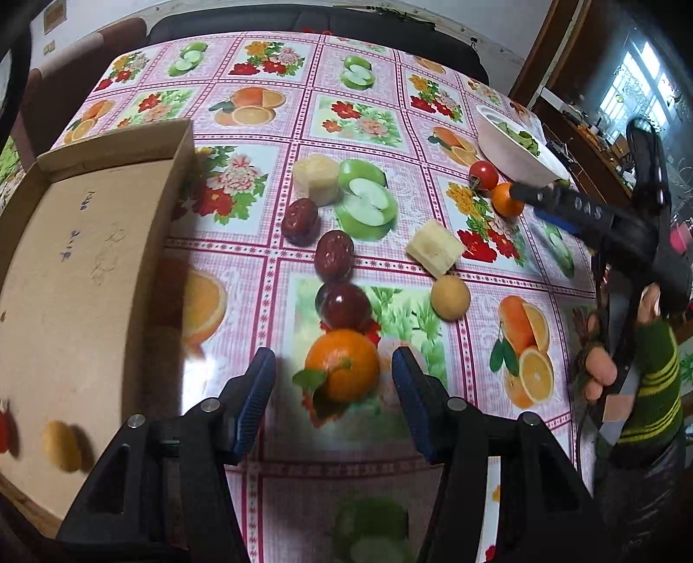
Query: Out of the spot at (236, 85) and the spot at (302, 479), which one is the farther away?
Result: The spot at (236, 85).
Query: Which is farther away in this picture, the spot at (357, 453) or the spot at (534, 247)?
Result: The spot at (534, 247).
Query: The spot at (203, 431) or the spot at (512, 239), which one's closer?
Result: The spot at (203, 431).
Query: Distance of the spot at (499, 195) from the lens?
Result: Approximately 20.9 cm.
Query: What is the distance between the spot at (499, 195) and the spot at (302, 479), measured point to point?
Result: Approximately 27.1 cm.
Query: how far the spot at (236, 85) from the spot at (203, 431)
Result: Approximately 34.4 cm.
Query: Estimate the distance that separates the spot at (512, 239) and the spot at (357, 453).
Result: Approximately 22.6 cm.
